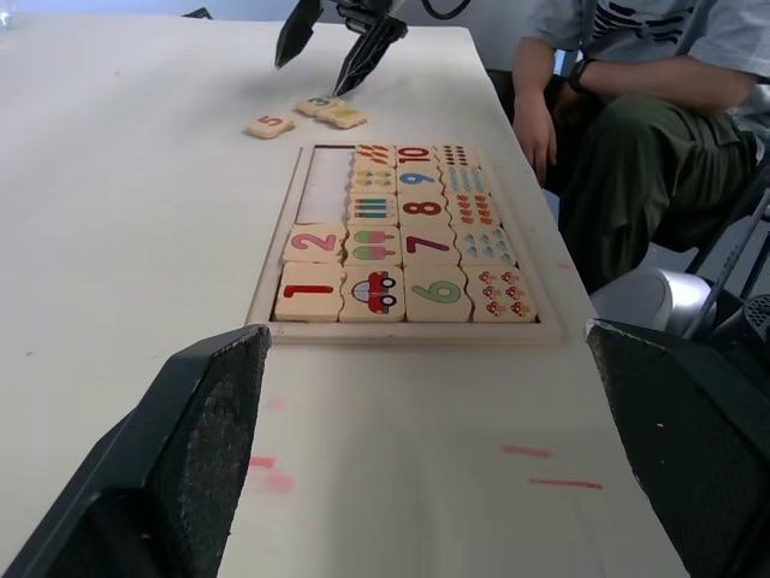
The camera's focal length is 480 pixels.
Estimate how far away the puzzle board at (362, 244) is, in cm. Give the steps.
Physical size ≈ 13.6 cm
Opposite edges: (271, 244), (525, 244)
Size in pixels = 525 - 271 = 254 px
Depth = focal length * physical size / size in pixels = 480 * 13.6 / 254 = 25.7 cm
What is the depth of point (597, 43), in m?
0.916
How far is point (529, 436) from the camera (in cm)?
16.5
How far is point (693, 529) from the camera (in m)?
0.069
